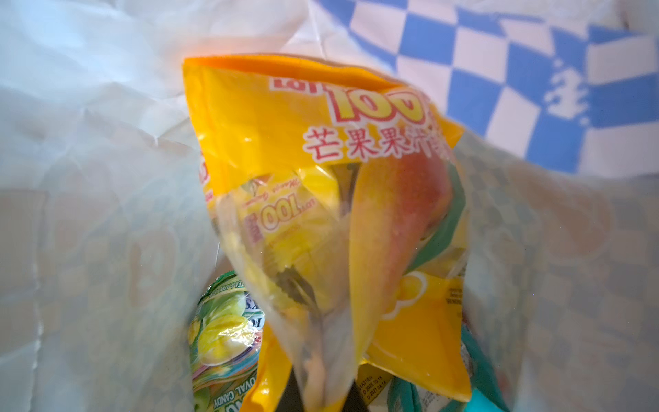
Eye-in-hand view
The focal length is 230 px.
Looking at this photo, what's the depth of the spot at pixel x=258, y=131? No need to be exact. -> ~7 centimetres.
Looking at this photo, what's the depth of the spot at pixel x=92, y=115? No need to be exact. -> ~8 centimetres.
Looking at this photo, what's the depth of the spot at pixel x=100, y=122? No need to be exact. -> ~8 centimetres.
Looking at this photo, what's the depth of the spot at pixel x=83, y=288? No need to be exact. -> ~11 centimetres.
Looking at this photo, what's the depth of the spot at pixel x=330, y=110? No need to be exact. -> ~7 centimetres.
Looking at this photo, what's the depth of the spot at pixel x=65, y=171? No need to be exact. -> ~8 centimetres.
